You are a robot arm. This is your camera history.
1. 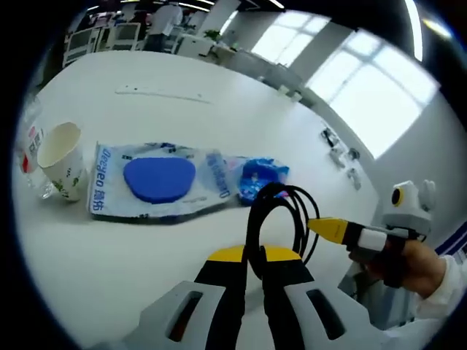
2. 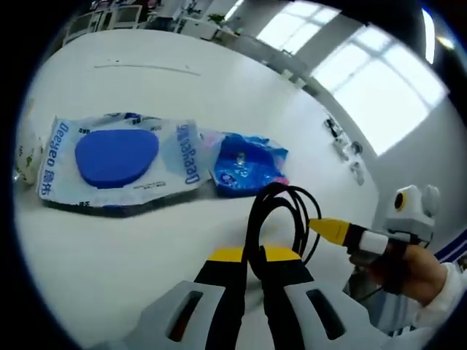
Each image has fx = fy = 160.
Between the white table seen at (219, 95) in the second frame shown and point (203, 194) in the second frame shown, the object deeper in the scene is the white table seen at (219, 95) in the second frame shown.
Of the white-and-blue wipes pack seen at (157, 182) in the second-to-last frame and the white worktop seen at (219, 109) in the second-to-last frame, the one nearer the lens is the white-and-blue wipes pack.
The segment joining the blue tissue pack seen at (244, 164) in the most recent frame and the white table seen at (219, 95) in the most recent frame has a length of 19.9 cm.
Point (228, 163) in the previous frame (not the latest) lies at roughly 24.9 cm from the camera.
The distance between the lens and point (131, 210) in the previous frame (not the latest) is 14.3 cm.
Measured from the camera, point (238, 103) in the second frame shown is 32.5 cm away.
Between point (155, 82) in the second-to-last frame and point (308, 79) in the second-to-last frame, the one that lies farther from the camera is point (308, 79) in the second-to-last frame.
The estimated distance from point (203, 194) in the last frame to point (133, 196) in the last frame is 7.9 cm.
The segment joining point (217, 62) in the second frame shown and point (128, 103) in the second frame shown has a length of 40.8 cm.
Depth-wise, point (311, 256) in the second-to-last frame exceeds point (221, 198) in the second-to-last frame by 4.1 cm.
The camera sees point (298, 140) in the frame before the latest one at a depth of 58.2 cm.
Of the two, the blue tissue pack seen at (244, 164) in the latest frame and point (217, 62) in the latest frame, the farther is point (217, 62) in the latest frame.
